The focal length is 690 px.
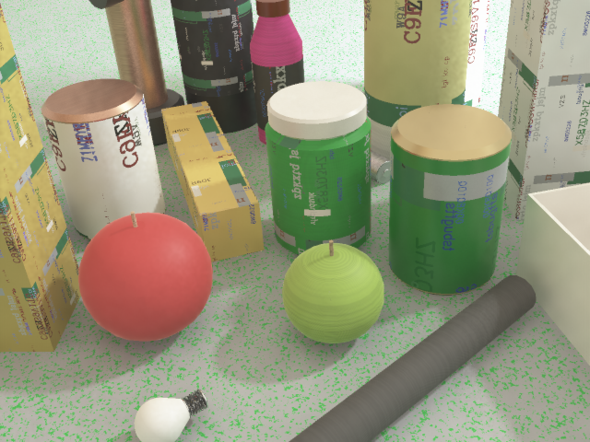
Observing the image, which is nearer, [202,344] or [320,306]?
[320,306]

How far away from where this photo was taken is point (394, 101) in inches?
22.61

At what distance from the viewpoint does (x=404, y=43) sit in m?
0.543

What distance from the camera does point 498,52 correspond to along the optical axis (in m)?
0.827

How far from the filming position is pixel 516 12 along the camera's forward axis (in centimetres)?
49.1

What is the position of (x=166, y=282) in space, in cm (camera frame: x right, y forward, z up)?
(-7.5, 40.0, -3.6)

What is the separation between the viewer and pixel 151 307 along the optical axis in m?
0.400

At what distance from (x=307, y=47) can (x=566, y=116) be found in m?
0.464

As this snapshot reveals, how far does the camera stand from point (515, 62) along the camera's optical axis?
1.646 feet

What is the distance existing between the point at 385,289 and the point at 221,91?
292 mm

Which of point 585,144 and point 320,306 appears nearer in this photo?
point 320,306

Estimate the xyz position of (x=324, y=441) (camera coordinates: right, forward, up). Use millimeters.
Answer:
(15, 339, -109)

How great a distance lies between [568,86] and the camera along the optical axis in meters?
0.470

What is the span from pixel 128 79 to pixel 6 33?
26.5 centimetres

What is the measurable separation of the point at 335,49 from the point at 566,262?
0.537 metres

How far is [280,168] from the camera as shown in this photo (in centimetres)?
46.8

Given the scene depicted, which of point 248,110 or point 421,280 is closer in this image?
point 421,280
